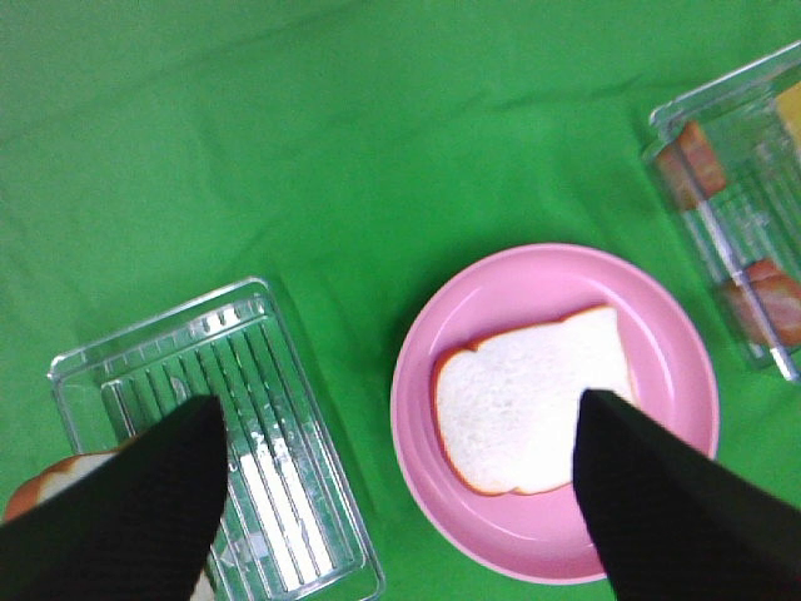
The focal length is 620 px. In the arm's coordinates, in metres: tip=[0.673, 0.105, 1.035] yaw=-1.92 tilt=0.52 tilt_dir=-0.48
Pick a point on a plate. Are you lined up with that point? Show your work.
Plate: pixel (532, 537)
Where the gripper would land: (354, 386)
Offset right in the image ≈ 0.115 m
Offset up in the image ≈ -0.094 m
Image right, in the arm's axes = (cos(yaw), sin(yaw)) = (cos(-1.92), sin(-1.92)) = (-0.342, -0.940)
Image up, in the arm's axes = (-sin(yaw), cos(yaw)) = (0.940, -0.342)
Move = offset right × image right + offset up × image up = 0.115 × (-0.342, -0.940) + (-0.094) × (0.940, -0.342) = (-0.128, -0.076) m
Target = tip + move = (0.673, 0.105) + (-0.128, -0.076) = (0.545, 0.029) m
Length of the move = √((-0.128)² + (-0.076)²) = 0.149 m
Lined up (within 0.02 m)? 0.149 ≥ 0.02, so no
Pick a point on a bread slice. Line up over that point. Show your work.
Bread slice: pixel (507, 388)
Where the gripper would land: (354, 386)
Offset right in the image ≈ 0.099 m
Offset up in the image ≈ 0.000 m
Image right, in the arm's axes = (cos(yaw), sin(yaw)) = (cos(-1.92), sin(-1.92)) = (-0.342, -0.940)
Image up, in the arm's axes = (-sin(yaw), cos(yaw)) = (0.940, -0.342)
Move = offset right × image right + offset up × image up = 0.099 × (-0.342, -0.940) + 0.000 × (0.940, -0.342) = (-0.034, -0.093) m
Target = tip + move = (0.673, 0.105) + (-0.034, -0.093) = (0.639, 0.012) m
Length of the move = √((-0.034)² + (-0.093)²) = 0.099 m
Lined up before moving (within 0.02 m)? 0.099 ≥ 0.02, so no
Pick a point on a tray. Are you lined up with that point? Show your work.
Tray: pixel (744, 187)
Where the gripper would land: (354, 386)
Offset right in the image ≈ 0.285 m
Offset up in the image ≈ 0.149 m
Image right, in the arm's axes = (cos(yaw), sin(yaw)) = (cos(-1.92), sin(-1.92)) = (-0.342, -0.940)
Image up, in the arm's axes = (-sin(yaw), cos(yaw)) = (0.940, -0.342)
Move = offset right × image right + offset up × image up = 0.285 × (-0.342, -0.940) + 0.149 × (0.940, -0.342) = (0.043, -0.319) m
Target = tip + move = (0.673, 0.105) + (0.043, -0.319) = (0.716, -0.214) m
Length of the move = √(0.043² + (-0.319)²) = 0.322 m
Lined up (within 0.02 m)? 0.322 ≥ 0.02, so no
